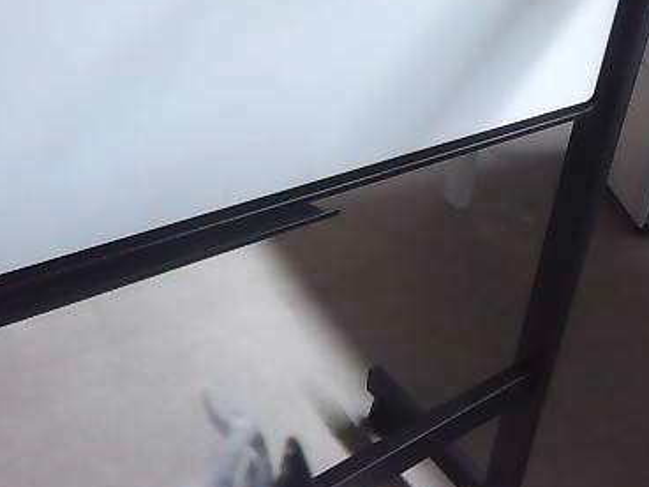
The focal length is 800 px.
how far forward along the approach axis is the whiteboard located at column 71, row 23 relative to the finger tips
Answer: Roughly 323 millimeters ahead of the tips.
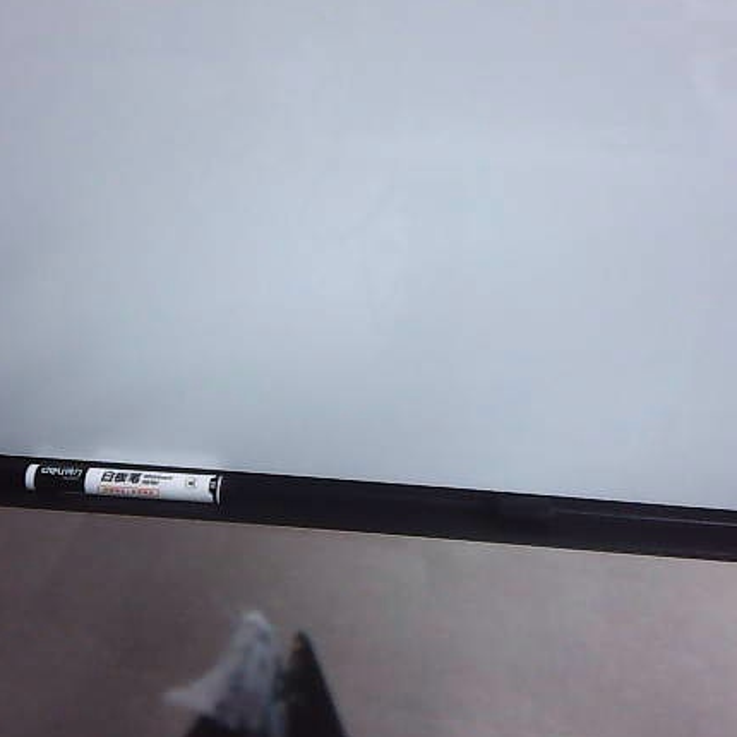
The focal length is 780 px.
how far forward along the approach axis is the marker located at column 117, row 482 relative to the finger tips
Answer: Roughly 283 millimeters ahead of the tips.
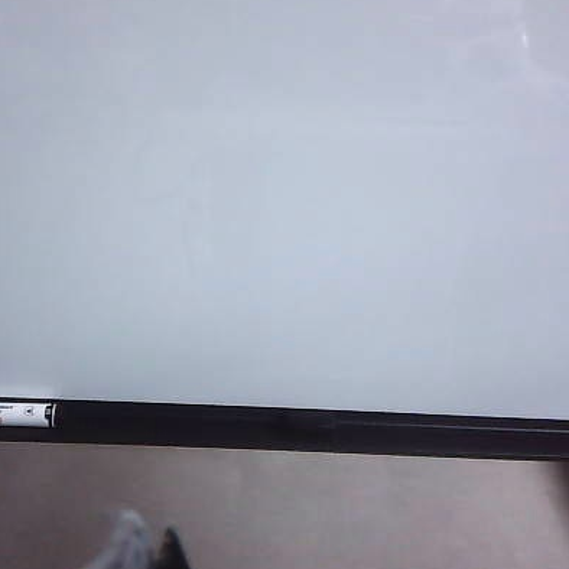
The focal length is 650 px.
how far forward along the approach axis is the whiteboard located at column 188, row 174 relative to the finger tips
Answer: Roughly 300 millimeters ahead of the tips.
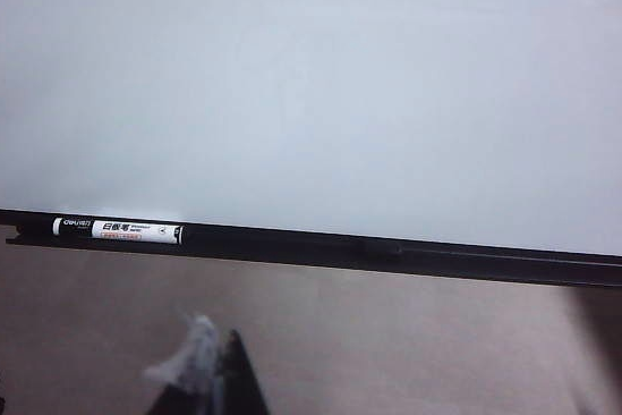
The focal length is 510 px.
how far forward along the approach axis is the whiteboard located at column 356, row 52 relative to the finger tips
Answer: Roughly 295 millimeters ahead of the tips.
